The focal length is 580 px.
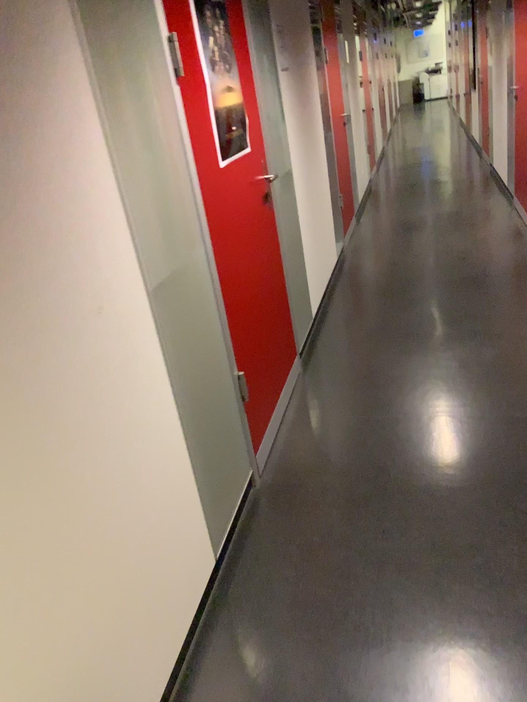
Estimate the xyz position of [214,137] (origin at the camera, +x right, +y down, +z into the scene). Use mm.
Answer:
(-174, -745, 2105)

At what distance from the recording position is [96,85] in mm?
1335

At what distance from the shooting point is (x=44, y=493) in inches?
42.6

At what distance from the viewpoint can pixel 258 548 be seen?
79.4 inches

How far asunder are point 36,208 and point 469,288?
337 cm

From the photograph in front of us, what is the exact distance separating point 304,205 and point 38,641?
9.86 ft

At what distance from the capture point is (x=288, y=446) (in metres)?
2.56

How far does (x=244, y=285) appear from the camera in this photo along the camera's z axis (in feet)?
7.91

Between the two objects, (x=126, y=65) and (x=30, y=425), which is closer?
(x=30, y=425)

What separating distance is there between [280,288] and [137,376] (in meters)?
1.57

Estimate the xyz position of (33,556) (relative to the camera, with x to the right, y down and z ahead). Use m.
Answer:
(-0.41, 0.38, 1.05)

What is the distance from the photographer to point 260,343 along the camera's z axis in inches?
102

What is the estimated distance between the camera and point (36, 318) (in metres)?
1.09

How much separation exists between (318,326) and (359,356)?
553 mm

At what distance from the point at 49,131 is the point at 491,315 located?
9.62 feet

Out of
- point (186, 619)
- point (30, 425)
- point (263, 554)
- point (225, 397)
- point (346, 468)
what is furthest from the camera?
point (346, 468)

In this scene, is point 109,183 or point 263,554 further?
point 263,554

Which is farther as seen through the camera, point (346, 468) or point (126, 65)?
point (346, 468)

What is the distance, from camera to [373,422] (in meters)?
2.63

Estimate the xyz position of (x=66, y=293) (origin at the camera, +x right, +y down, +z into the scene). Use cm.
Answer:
(-40, -10, 118)

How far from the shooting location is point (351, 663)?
5.15 ft

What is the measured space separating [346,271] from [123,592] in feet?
12.4

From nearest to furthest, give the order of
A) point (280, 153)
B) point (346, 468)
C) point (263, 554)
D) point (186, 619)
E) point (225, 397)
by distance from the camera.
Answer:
point (186, 619) → point (263, 554) → point (225, 397) → point (346, 468) → point (280, 153)
